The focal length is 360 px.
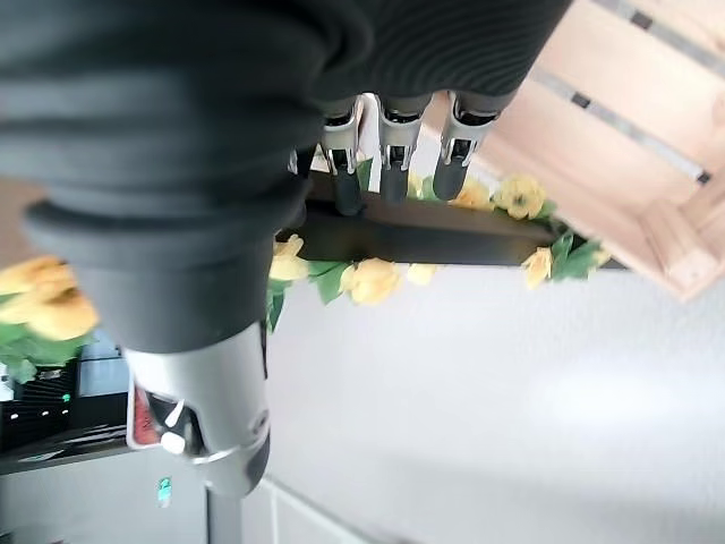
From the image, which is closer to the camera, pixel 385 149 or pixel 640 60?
pixel 385 149

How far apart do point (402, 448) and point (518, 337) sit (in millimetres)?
576

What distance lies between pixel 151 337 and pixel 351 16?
2.82 inches

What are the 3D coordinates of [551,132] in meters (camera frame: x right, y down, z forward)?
(0.270, -0.207, 0.472)

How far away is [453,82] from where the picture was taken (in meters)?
0.091

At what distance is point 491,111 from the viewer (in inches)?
4.77

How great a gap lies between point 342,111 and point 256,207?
0.271 ft

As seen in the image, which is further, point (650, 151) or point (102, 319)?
point (650, 151)

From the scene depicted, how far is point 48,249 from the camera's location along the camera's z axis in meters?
0.061

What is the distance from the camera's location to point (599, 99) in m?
0.430

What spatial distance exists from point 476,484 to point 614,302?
0.642 meters

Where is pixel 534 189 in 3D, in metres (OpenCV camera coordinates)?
(0.185, -0.098, 0.353)

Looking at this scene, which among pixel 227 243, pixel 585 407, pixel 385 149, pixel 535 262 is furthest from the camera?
pixel 585 407

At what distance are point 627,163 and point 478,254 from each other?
0.302m

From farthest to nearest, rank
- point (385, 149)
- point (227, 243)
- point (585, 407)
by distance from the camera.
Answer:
point (585, 407)
point (385, 149)
point (227, 243)

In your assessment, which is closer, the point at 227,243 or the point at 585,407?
the point at 227,243

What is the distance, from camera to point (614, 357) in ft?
2.625

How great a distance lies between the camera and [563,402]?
0.876 metres

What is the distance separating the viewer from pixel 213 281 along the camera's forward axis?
7.0cm

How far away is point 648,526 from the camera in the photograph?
0.774 metres

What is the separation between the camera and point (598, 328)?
0.817m

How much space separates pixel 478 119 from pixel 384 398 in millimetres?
1210

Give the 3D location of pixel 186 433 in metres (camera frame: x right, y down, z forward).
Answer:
(-0.042, 0.038, 0.094)
